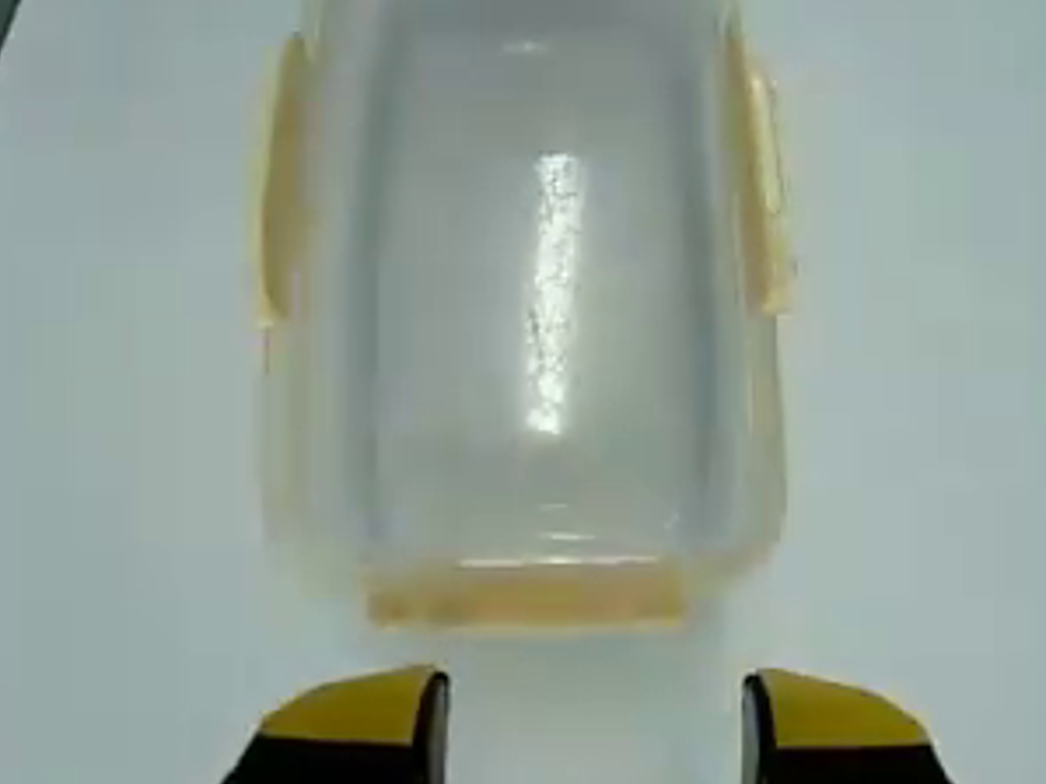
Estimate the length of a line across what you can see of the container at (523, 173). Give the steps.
Actual span ≈ 17.0 cm
Edges: (260, 255), (785, 255)
Apparent span = 785 - 260 = 525 px
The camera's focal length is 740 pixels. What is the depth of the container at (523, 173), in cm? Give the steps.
Depth = focal length × actual span / apparent span = 740 × 17.0 / 525 = 24.0 cm
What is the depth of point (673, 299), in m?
0.23
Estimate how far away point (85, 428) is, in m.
0.21
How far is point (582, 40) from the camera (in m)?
0.24
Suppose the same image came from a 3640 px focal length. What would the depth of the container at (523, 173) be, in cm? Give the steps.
Depth = focal length × actual span / apparent span = 3640 × 17.0 / 525 = 117.9 cm
